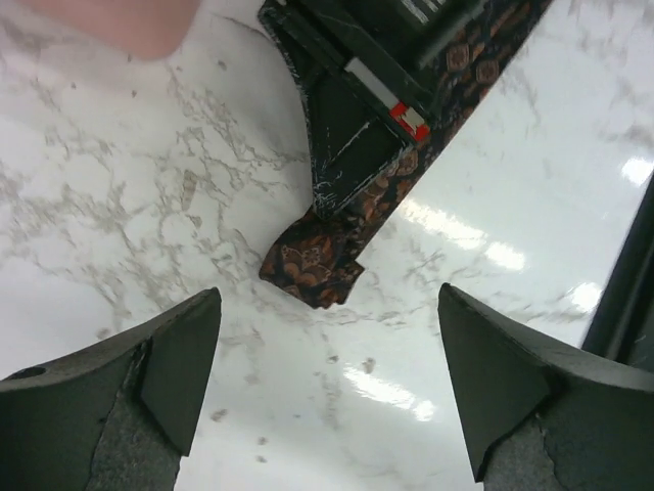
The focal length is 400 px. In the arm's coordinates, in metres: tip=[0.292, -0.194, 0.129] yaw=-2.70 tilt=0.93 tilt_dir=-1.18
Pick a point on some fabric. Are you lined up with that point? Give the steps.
Fabric: pixel (312, 263)
Spot straight below the gripper: (319, 286)
Offset right in the image ≈ -0.005 m
Offset up in the image ≈ 0.013 m
Image right, in the arm's axes = (cos(yaw), sin(yaw)) = (cos(-2.70), sin(-2.70)) = (-0.904, -0.427)
Image up, in the arm's axes = (-sin(yaw), cos(yaw)) = (0.427, -0.904)
Move = offset right × image right + offset up × image up = -0.005 × (-0.904, -0.427) + 0.013 × (0.427, -0.904) = (0.010, -0.010) m
Goal = tip + move = (0.292, -0.194) + (0.010, -0.010) = (0.302, -0.204) m
Distance to move = √(0.010² + (-0.010)²) = 0.014 m
Lined up (within 0.02 m)? 0.014 < 0.02, so yes
